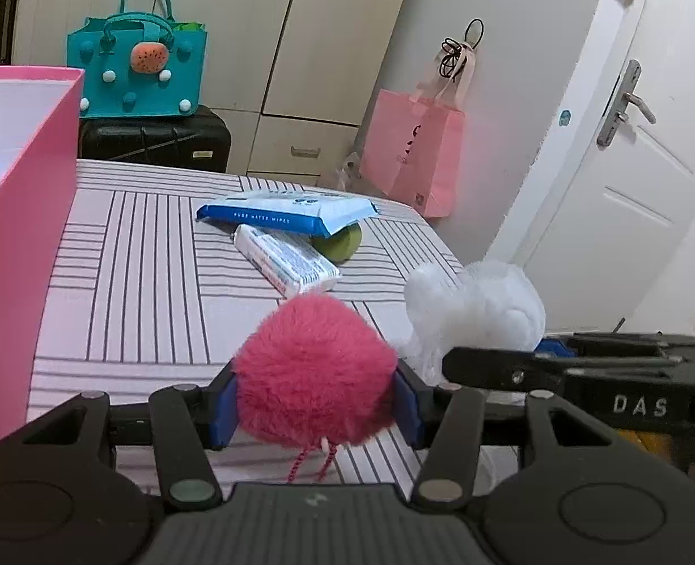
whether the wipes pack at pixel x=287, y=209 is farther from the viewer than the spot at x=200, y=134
no
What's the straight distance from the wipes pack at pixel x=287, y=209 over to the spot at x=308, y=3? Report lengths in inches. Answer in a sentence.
In the real scene, the wipes pack at pixel x=287, y=209 and the spot at x=308, y=3 are separated by 37.9 in, point to point.
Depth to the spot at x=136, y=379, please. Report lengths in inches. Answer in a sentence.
Along the camera's viewing axis, the spot at x=136, y=379 is 8.0 in out.
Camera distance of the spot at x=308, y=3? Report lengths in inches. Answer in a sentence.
The z-distance from the camera to the spot at x=308, y=3 is 38.0 in.
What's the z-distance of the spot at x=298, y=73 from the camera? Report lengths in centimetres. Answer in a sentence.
The estimated depth of the spot at x=298, y=73 from the camera is 110.0 cm.
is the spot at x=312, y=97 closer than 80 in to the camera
yes
